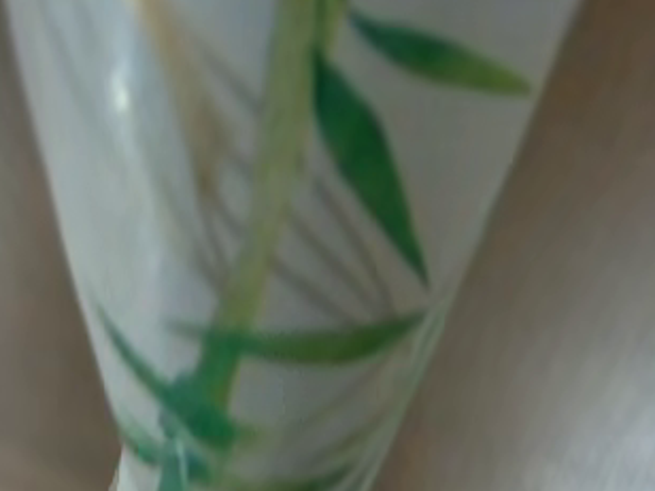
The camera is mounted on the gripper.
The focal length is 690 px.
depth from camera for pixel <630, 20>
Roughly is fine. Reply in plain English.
0.10 m from the camera.
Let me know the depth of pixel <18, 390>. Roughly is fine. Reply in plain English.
It's 0.15 m away.
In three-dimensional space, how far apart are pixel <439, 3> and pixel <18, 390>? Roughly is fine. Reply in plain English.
0.12 m or so.
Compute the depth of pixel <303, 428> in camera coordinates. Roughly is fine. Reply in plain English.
The depth is 0.13 m.
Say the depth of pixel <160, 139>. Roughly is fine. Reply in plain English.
Around 0.10 m.
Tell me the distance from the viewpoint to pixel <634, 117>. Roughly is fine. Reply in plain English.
The depth is 0.10 m.
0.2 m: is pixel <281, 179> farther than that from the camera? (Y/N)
N
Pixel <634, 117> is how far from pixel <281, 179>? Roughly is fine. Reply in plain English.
Close to 0.05 m.
